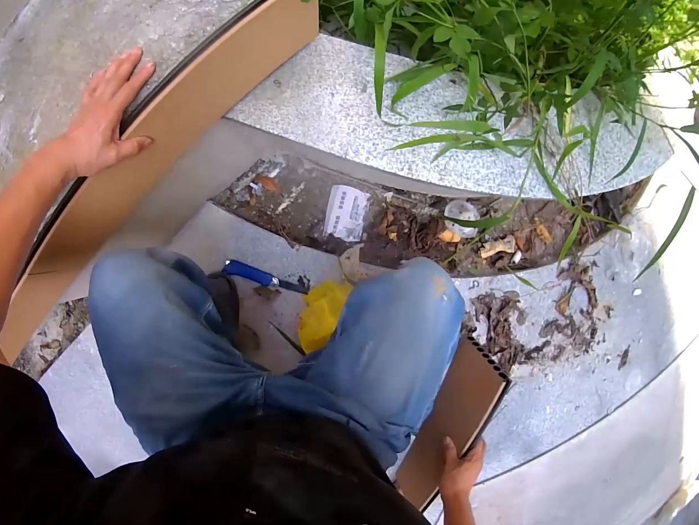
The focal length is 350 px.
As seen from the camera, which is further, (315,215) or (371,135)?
(315,215)

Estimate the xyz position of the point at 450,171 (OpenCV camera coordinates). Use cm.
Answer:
(16.0, -13.9, 51.0)

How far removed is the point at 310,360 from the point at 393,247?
38.8cm

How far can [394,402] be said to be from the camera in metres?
0.500

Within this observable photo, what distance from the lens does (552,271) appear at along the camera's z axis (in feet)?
2.802

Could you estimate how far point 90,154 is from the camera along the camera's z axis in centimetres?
29.8

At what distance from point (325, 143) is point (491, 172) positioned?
269 mm

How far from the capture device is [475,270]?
879mm

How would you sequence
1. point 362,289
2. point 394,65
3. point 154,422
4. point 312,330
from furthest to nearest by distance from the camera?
point 312,330
point 362,289
point 394,65
point 154,422

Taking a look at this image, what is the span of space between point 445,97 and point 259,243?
0.542 m

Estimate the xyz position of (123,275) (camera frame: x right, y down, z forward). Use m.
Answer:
(-0.268, 0.018, 0.350)

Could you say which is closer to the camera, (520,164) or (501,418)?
(520,164)

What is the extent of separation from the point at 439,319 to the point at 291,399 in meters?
0.261

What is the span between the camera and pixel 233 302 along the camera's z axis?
31.31 inches

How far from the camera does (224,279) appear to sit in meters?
0.799

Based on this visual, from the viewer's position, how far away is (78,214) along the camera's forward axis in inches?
14.58

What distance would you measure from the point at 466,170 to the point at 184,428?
560 mm

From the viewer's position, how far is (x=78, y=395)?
87.3 centimetres

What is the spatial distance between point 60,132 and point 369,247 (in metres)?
0.704

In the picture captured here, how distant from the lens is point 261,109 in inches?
19.58

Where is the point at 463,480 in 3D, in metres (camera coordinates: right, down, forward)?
(0.225, 0.394, 0.517)

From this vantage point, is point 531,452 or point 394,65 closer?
point 394,65

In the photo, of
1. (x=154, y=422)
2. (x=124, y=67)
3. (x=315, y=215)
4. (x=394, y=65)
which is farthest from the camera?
(x=315, y=215)
